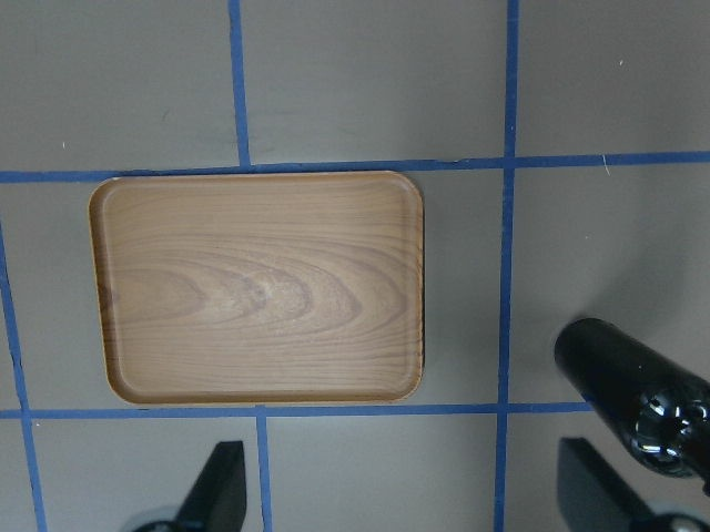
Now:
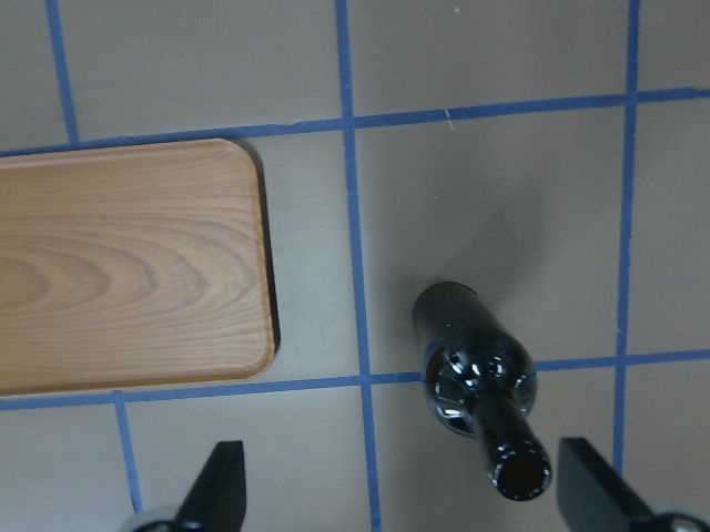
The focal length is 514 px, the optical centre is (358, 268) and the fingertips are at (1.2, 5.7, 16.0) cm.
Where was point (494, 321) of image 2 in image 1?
[673, 364]
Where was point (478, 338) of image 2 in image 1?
[673, 382]
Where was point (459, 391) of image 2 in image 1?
[665, 432]
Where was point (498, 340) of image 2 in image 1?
[692, 383]
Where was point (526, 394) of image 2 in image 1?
out of view
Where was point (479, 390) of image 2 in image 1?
[689, 431]
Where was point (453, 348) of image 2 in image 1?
[650, 391]
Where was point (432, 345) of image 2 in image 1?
[618, 385]
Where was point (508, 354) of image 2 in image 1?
[706, 395]
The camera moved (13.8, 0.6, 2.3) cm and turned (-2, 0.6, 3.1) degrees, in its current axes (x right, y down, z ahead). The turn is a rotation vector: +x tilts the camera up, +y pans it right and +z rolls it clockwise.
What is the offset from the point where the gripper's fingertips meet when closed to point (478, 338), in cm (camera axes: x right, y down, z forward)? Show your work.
In image 1: (673, 382)
Lens distortion: small
With the camera's turn undone = (673, 382) rotated by (2, -0.6, -3.1) degrees = (669, 346)
Shift in x = 669 − 478 = 191 px
Pixels from centre = 669 − 358 = 311 px
Depth = (focal length × move right − pixels from centre × move ahead) ÷ shift = (514 × 13.8 − 311 × 2.3) ÷ 191 = (7093.2 − 715.3) ÷ 191 = 6377.9 ÷ 191 = 33.4 cm
Right of the camera = (x − centre x) × depth ÷ focal length = (478 − 358) × 33.4 ÷ 514 = 7.8 cm
Down from the camera = (y − centre y) × depth ÷ focal length = (338 − 268) × 33.4 ÷ 514 = 4.5 cm
From the fingertips = (right, down, depth) − fingertips = (7.8, 4.5, 33.4) − (1.2, 5.7, 16.0) = (6.6, -1.2, 17.4) cm
Is that point where the fingertips would close? no
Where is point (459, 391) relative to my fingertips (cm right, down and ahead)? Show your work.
In image 1: (665, 432)
Lens distortion: small
With the camera's turn undone = (665, 432) rotated by (2, -0.6, -3.1) degrees = (663, 395)
Shift in x = 663 − 459 = 204 px
Pixels from centre = 663 − 358 = 305 px
Depth = (focal length × move right − pixels from centre × move ahead) ÷ shift = (514 × 13.8 − 305 × 2.3) ÷ 204 = (7093.2 − 701.5) ÷ 204 = 6391.7 ÷ 204 = 31.3 cm
Right of the camera = (x − centre x) × depth ÷ focal length = (459 − 358) × 31.3 ÷ 514 = 6.2 cm
Down from the camera = (y − centre y) × depth ÷ focal length = (391 − 268) × 31.3 ÷ 514 = 7.5 cm
From the fingertips = (right, down, depth) − fingertips = (6.2, 7.5, 31.3) − (1.2, 5.7, 16.0) = (5.0, 1.8, 15.3) cm
Is that point where the fingertips would close? no
